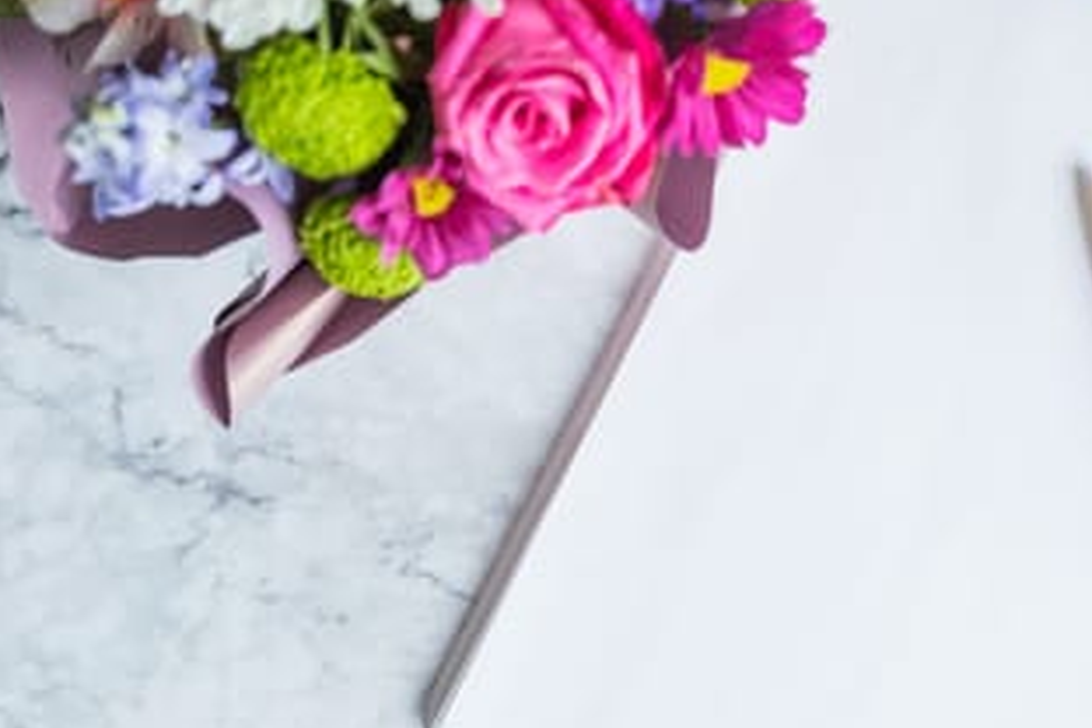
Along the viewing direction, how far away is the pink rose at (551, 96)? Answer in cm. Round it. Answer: 63 cm
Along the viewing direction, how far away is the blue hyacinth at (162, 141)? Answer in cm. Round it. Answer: 65 cm
